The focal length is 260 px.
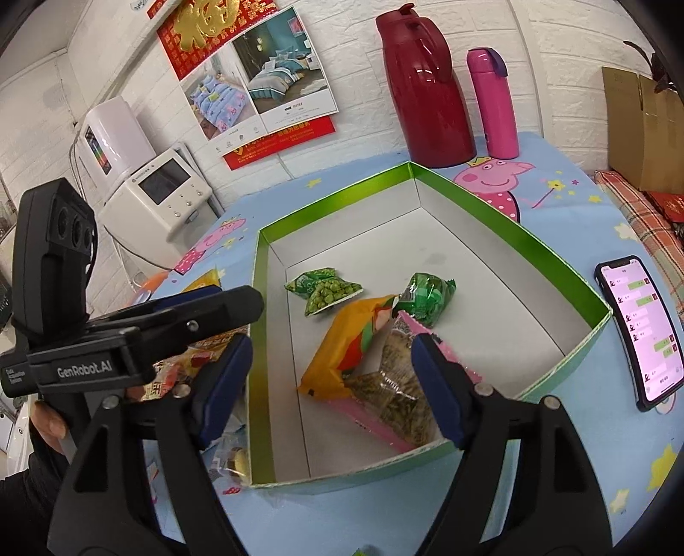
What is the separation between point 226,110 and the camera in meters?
0.561

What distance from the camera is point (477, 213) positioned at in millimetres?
198

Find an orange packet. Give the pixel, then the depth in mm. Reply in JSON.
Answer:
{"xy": [346, 342], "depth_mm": 168}

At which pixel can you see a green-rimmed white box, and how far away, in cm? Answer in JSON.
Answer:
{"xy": [505, 223], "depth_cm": 16.3}

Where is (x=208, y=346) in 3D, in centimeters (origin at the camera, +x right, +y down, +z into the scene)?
(-10.7, 6.9, 20.8)

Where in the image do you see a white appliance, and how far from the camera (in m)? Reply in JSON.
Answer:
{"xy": [158, 197], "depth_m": 0.624}

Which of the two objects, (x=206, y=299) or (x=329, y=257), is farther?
(x=329, y=257)

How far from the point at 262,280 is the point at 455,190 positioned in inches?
8.06

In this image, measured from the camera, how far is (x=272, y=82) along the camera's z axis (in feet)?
1.590

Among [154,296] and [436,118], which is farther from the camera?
[154,296]

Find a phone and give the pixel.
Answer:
(637, 329)

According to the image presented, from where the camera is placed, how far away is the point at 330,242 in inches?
13.41

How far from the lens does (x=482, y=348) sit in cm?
16.7

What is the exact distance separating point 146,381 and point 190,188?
2.626 ft

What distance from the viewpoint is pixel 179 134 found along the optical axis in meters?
0.663

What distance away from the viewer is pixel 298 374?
216 millimetres

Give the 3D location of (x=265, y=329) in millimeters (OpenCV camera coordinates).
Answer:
(-52, 49, 205)

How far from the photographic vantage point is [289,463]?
0.430 ft

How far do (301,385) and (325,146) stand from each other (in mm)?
559

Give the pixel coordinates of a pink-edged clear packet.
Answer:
(402, 394)

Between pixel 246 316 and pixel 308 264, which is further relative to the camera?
pixel 308 264

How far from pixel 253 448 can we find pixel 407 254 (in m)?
0.237
